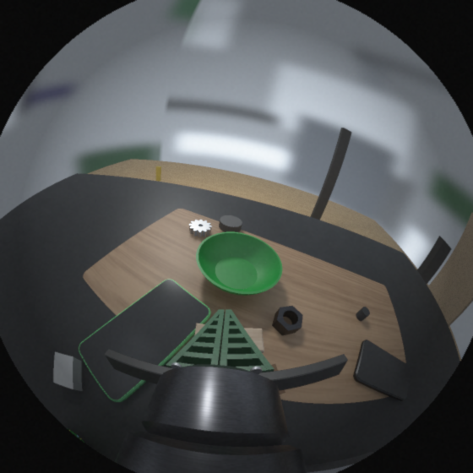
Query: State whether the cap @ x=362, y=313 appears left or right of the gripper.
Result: Right.
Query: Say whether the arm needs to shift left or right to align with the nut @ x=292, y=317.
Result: Right.
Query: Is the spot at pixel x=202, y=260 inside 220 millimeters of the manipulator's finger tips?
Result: Yes.
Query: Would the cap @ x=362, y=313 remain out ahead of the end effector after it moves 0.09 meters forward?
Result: No.
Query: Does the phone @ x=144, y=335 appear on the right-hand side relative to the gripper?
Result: No.
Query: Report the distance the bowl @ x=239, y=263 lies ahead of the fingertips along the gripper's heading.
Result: 130 millimeters.
